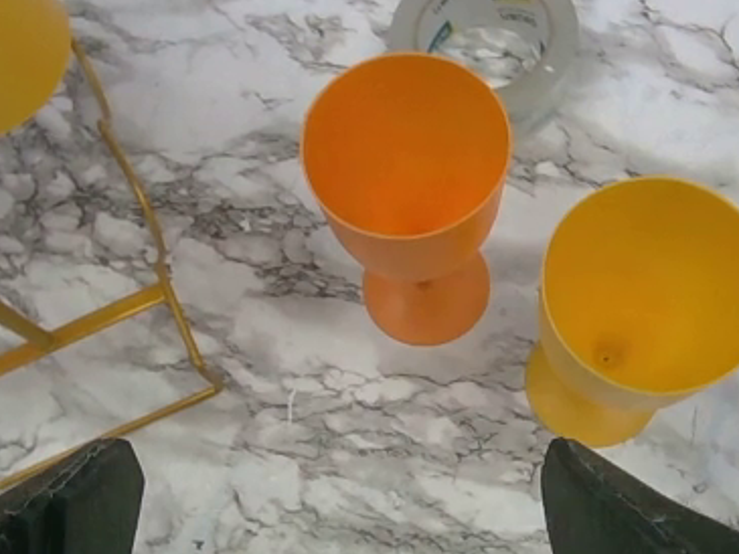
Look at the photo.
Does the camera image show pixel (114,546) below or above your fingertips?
Below.
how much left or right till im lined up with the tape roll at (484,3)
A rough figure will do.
8 centimetres to the right.
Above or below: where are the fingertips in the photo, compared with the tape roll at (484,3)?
Below.
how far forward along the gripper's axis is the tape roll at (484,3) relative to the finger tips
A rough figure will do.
40 centimetres.
